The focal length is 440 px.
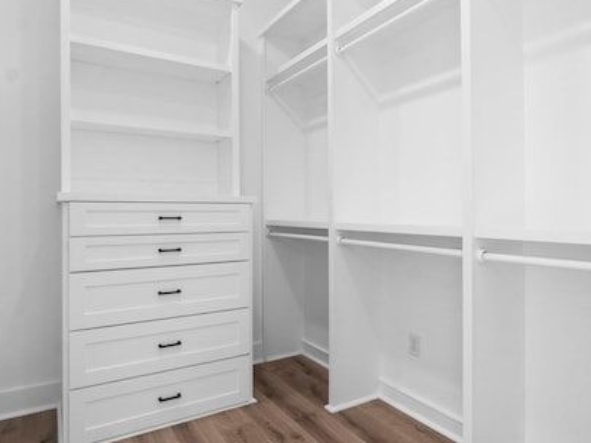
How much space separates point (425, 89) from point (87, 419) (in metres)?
2.03

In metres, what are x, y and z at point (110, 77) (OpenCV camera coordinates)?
(-0.96, -0.76, 2.34)

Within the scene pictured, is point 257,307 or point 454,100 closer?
point 454,100

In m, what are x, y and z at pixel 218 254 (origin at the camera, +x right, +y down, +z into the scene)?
(-0.37, 0.16, 2.12)

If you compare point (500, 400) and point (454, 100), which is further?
point (454, 100)

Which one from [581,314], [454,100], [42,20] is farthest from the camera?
[42,20]

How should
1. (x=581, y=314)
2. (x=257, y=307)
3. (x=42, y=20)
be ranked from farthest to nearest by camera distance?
1. (x=257, y=307)
2. (x=42, y=20)
3. (x=581, y=314)

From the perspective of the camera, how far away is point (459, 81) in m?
1.84

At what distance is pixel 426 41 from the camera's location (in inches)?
77.8

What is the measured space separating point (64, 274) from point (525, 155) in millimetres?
1843

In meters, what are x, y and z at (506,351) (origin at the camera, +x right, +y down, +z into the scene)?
(0.74, 0.46, 1.51)

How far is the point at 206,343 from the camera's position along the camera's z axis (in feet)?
6.87

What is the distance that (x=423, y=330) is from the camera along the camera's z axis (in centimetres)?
203

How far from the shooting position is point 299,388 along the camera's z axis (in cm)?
240

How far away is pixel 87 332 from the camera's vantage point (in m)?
1.84

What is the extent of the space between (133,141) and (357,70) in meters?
1.24

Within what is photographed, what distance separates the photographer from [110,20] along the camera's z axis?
2.35 m

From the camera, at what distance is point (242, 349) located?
2185 millimetres

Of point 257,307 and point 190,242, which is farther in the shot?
point 257,307

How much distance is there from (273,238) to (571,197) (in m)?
1.81

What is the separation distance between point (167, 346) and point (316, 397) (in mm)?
822

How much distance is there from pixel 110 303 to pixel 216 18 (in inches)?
66.0

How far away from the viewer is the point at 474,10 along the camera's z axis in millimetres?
1408
